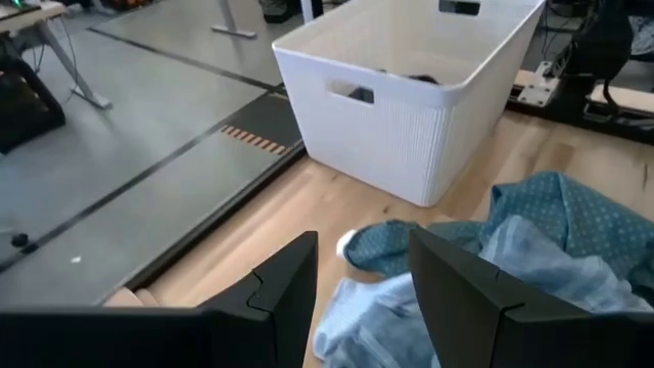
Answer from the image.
the blue-grey garment @ (x=371, y=335) distance along gripper axis - 15.6 centimetres
lateral correction for the blue-grey garment @ (x=371, y=335) - right
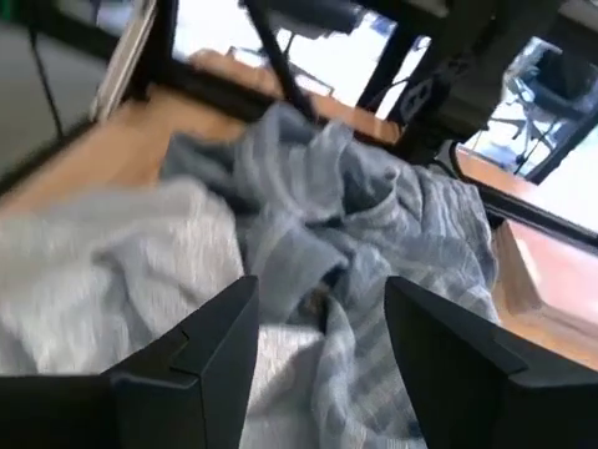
the garment @ (x=351, y=218) distance along gripper axis - 16.5 centimetres
lateral correction for the garment @ (x=351, y=218) - right
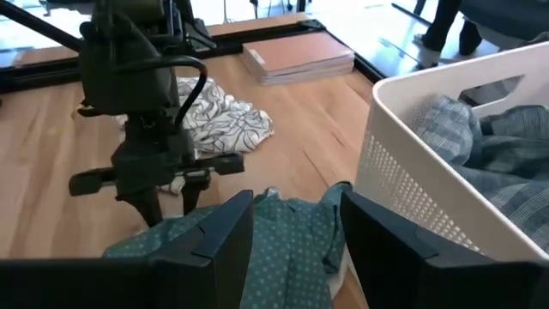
the green garment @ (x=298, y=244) distance along gripper axis - 12.5 centimetres
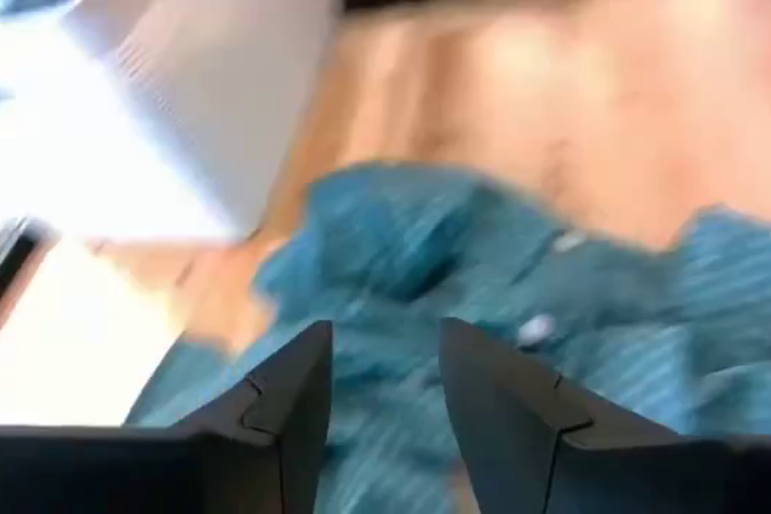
the blue-grey garment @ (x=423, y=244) distance along gripper axis - 15.8 centimetres
